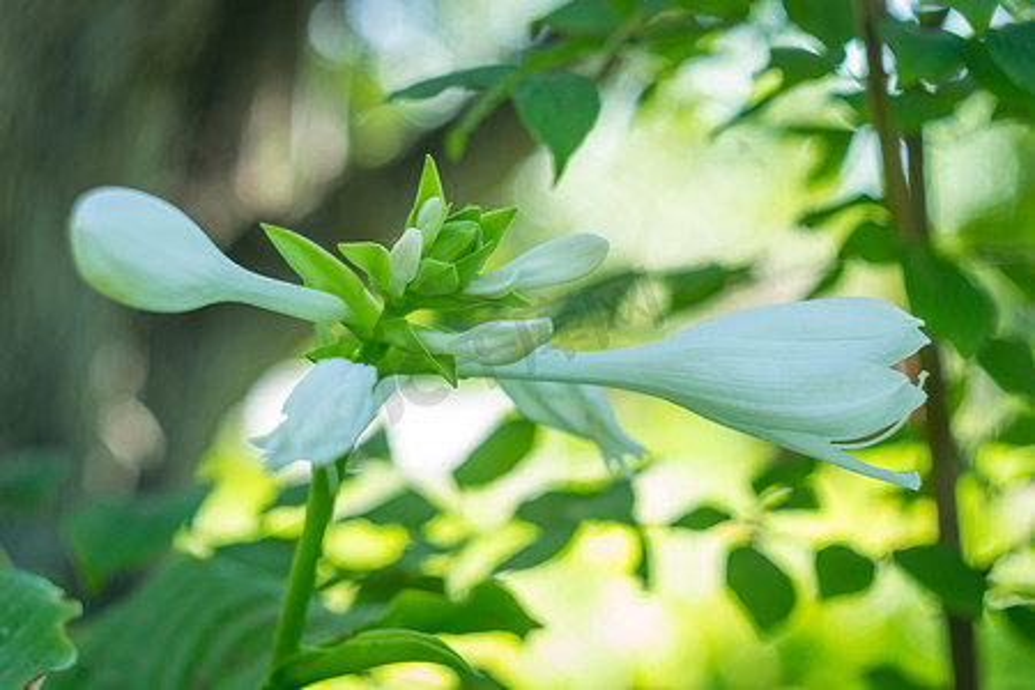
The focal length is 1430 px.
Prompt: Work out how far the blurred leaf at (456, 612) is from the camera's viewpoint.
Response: 0.378 metres

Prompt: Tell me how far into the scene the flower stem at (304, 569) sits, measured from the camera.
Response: 0.336 metres

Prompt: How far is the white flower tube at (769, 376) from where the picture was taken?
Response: 0.323 metres

